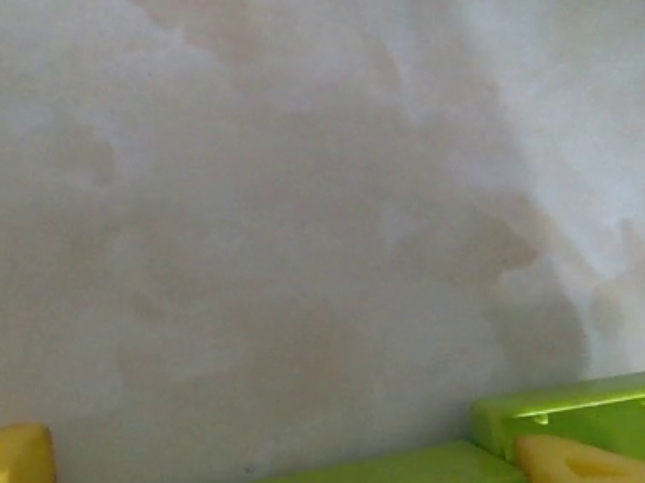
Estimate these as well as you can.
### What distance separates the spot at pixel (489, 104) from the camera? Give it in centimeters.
11.2 cm

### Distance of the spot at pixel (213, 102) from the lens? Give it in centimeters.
10.2 cm

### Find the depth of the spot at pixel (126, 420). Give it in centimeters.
9.7 cm

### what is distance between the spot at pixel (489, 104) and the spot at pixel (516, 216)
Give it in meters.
0.019 m

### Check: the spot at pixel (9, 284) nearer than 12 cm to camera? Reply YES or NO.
YES

